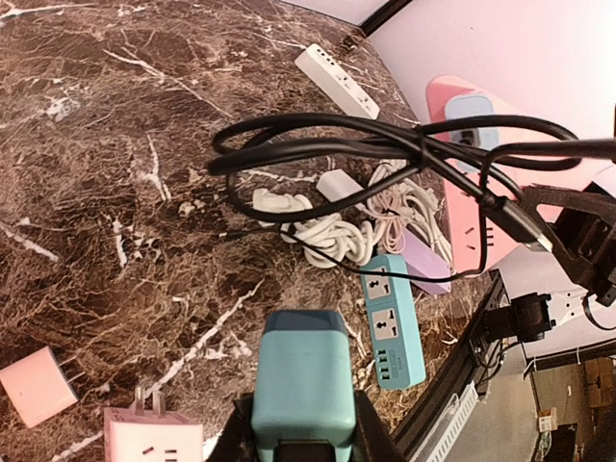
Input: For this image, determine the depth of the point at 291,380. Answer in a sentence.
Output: The distance from the camera to the point at 291,380 is 7.8 cm.
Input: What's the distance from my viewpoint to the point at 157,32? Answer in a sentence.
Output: The range from the camera to the point at 157,32 is 32.8 cm.
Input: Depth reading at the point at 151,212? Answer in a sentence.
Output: The point at 151,212 appears at a camera distance of 26.5 cm.
